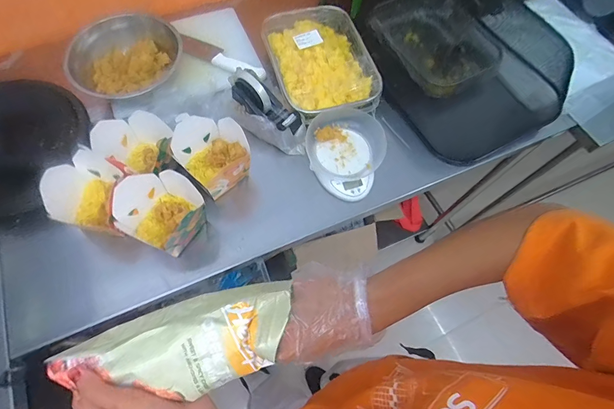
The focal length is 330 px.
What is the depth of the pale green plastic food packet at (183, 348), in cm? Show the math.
Opposite edges: (48, 378), (291, 290)
Real size ≈ 22.4 cm
Size in pixels = √((291 - 48)² + (378 - 290)²) = 258 px
Depth = focal length · real size / size in pixels = 330 · 22.4 / 258 = 28.7 cm
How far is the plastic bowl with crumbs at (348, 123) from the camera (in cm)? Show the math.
Opposite edges: (305, 143), (387, 143)
Real size ≈ 16.6 cm
Size in pixels = 387 - 305 = 82 px
Depth = focal length · real size / size in pixels = 330 · 16.6 / 82 = 66.8 cm
